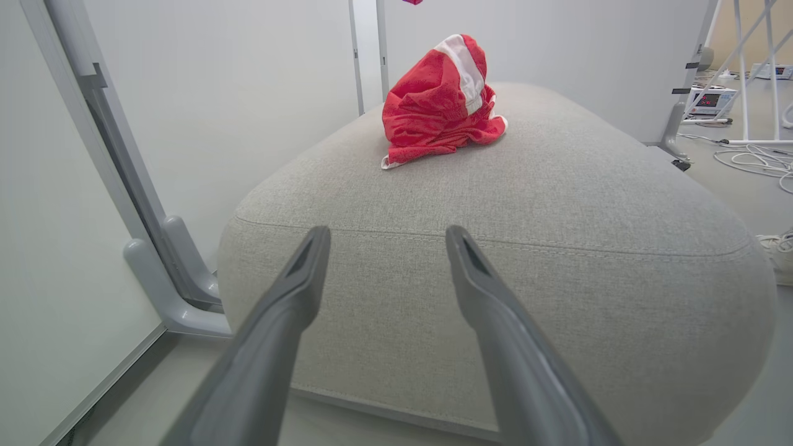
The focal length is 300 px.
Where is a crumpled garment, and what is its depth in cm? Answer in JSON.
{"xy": [440, 104], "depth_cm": 32.7}
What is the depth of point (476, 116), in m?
0.346
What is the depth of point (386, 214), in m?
0.286
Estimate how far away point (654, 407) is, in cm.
24.6
